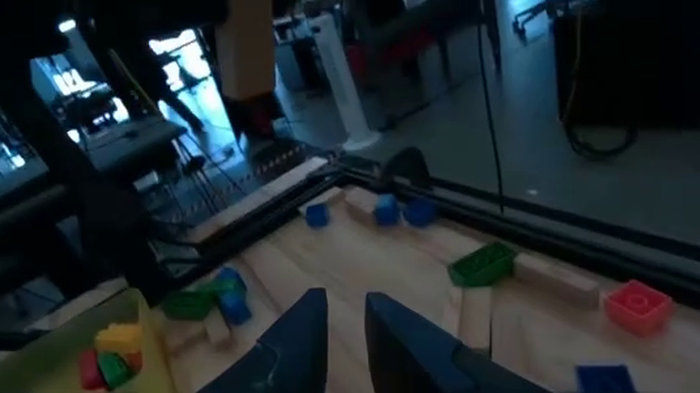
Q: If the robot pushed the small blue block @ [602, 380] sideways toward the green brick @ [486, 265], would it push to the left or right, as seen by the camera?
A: Left
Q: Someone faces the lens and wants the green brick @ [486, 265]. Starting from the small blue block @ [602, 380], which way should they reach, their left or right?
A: Right
